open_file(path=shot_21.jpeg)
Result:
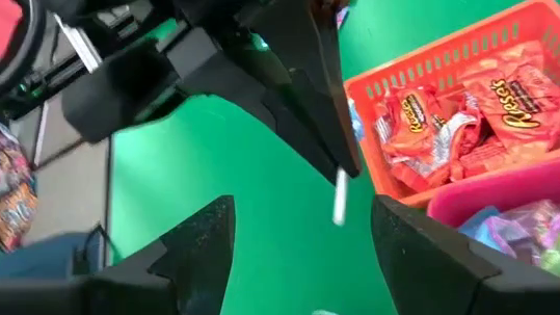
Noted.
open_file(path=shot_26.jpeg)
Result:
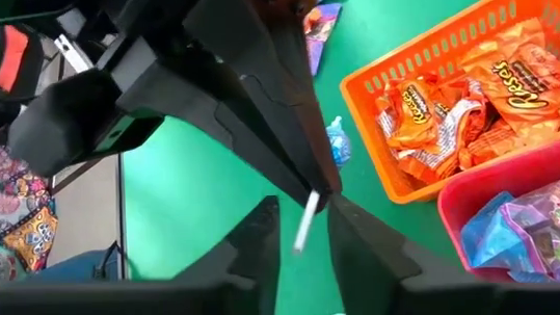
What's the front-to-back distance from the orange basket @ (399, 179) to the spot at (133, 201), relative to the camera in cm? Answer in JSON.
{"answer_cm": 19.9}

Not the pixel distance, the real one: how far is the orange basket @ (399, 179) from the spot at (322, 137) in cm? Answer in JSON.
{"answer_cm": 14.4}

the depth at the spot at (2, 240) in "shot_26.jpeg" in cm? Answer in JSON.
{"answer_cm": 174.6}

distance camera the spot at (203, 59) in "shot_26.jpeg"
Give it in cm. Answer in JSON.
{"answer_cm": 13.3}

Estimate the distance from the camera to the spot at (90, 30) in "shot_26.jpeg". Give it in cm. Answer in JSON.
{"answer_cm": 12.0}

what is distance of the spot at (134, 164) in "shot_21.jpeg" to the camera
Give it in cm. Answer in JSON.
{"answer_cm": 44.6}

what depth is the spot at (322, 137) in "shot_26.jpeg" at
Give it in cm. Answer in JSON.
{"answer_cm": 12.3}

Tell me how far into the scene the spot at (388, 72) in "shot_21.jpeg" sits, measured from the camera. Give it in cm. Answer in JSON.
{"answer_cm": 26.7}

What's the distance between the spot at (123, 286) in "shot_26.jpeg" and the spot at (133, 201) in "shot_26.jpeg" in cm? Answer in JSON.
{"answer_cm": 44.9}

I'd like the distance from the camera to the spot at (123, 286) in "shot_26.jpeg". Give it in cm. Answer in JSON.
{"answer_cm": 3.6}

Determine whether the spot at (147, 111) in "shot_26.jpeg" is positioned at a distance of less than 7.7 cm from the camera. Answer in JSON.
{"answer": false}

